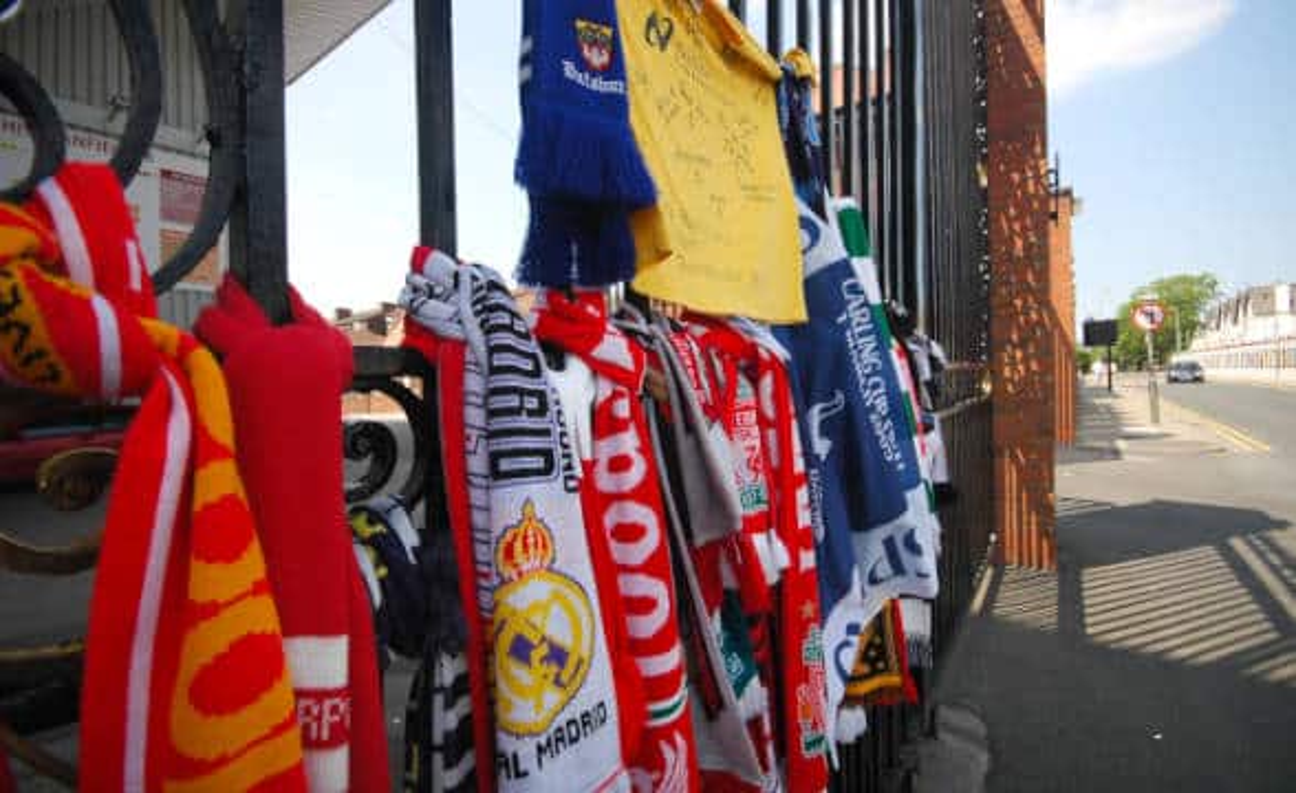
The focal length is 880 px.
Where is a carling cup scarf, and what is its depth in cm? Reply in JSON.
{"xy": [856, 457], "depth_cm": 134.5}
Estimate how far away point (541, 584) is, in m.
0.778
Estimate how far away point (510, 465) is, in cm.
77.5
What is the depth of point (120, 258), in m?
0.605
